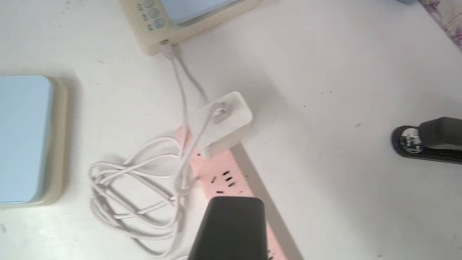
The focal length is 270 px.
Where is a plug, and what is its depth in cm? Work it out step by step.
Position in the image: (224, 133)
Endpoints: (201, 136), (249, 109)
Span in the image = sqrt((249 - 201)^2 + (136 - 109)^2) = 55 px
Physical span ≈ 4.8 cm
Depth = focal length * physical span / span in the image = 270 * 4.8 / 55 = 23.6 cm
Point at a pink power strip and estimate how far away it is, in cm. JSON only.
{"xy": [222, 178], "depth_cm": 28.1}
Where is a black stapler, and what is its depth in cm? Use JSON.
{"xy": [451, 140], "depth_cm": 27.5}
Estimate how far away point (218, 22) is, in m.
0.35
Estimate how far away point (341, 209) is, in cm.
31.1
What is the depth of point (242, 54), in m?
0.34
